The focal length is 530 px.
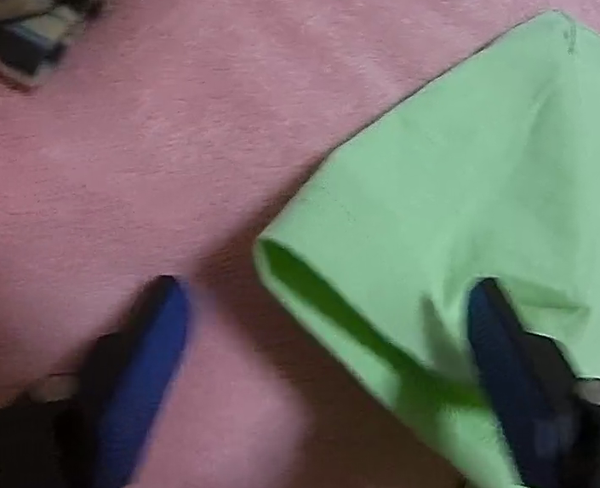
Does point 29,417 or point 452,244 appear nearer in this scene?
point 29,417

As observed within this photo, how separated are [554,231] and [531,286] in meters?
0.02

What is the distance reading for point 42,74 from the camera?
4.07 inches

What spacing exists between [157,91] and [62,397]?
76 millimetres

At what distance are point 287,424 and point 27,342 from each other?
0.06 metres

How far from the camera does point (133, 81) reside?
118 mm

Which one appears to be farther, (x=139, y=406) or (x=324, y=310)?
(x=324, y=310)

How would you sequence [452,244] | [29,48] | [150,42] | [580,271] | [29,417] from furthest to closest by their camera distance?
[580,271] → [452,244] → [150,42] → [29,48] → [29,417]

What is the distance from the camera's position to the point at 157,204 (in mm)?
116

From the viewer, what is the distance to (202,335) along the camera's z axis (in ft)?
0.38

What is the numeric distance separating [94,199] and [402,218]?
7.5cm

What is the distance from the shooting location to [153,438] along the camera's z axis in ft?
0.35

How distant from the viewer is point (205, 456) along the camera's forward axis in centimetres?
11.2

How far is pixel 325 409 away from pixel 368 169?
0.06 m

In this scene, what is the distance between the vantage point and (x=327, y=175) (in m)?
0.12

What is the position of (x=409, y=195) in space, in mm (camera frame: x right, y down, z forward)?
(29, -12, 135)

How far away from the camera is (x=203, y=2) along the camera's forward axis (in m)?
0.13

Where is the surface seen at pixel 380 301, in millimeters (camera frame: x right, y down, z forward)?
(19, 14, 123)

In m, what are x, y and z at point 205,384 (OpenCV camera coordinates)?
(-0.021, 0.032, 0.114)

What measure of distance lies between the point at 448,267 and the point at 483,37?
0.09 meters

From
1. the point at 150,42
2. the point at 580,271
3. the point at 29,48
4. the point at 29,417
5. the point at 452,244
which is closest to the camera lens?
the point at 29,417

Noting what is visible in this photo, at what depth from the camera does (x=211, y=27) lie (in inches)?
5.07

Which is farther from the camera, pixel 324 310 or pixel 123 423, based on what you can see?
pixel 324 310
